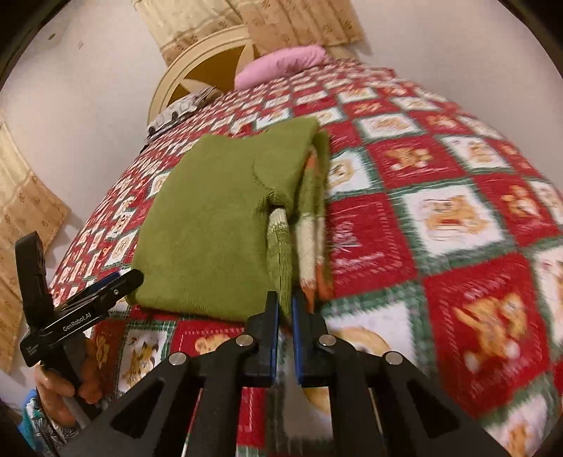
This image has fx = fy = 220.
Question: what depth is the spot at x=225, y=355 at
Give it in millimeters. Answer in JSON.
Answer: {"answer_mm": 67}

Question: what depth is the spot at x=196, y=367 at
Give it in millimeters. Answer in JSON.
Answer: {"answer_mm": 64}

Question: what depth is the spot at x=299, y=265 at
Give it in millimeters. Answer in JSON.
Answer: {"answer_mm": 137}

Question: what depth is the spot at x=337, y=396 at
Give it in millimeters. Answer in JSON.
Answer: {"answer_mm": 51}

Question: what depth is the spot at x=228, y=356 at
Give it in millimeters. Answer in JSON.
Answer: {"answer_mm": 67}

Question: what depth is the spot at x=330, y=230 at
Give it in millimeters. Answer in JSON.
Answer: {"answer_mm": 171}

